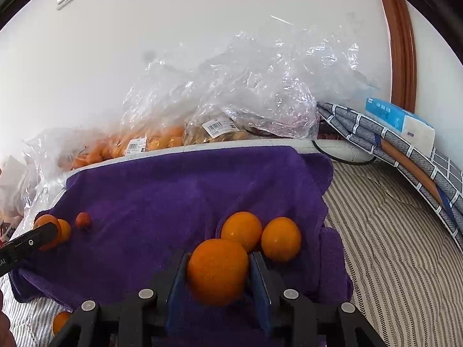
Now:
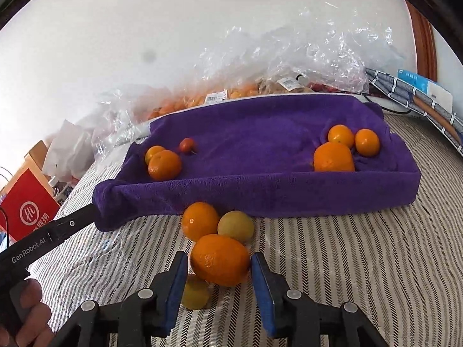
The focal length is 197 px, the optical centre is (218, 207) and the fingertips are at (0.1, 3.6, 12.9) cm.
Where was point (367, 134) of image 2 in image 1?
[283, 228]
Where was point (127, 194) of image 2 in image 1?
[26, 279]
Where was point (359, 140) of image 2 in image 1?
[267, 239]
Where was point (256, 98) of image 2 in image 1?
[166, 155]
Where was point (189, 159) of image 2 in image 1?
[83, 237]
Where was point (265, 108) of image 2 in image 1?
[175, 168]
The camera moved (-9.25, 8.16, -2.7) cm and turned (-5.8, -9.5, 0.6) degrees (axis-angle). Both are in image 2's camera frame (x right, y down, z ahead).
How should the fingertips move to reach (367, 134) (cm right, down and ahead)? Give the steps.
Match in image 1: (283, 228)
Lens distortion: too large to triangulate
Depth by eye ≈ 15.5 cm
Right of the camera ≈ 16.2 cm
Down from the camera ≈ -7.9 cm
From the fingertips = (right, down, depth) - fingertips = (16.2, -7.9, 15.5) - (0.1, 3.6, 12.9) = (16.1, -11.5, 2.6) cm
Would the fingertips close on that exact spot? no
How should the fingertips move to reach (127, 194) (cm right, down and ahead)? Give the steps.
Match in image 1: (26, 279)
Lens distortion: too large to triangulate
Depth by eye ≈ 19.5 cm
Right of the camera ≈ -9.8 cm
Down from the camera ≈ -1.4 cm
From the fingertips = (right, down, depth) - fingertips = (-9.8, -1.4, 19.5) - (0.1, 3.6, 12.9) = (-9.9, -5.0, 6.6) cm
Would the fingertips close on that exact spot? no
